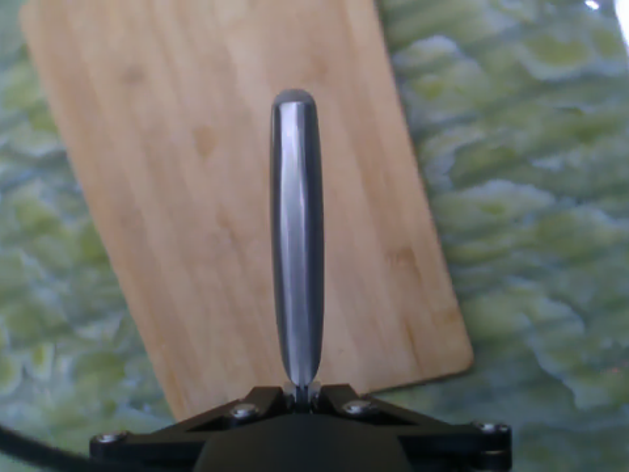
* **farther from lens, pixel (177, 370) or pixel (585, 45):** Pixel (177, 370).
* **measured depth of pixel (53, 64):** 407 mm.
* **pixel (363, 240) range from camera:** 404 mm.
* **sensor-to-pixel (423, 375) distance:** 422 mm.
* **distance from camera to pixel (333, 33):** 371 mm.
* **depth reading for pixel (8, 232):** 464 mm.
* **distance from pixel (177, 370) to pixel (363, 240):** 178 mm.
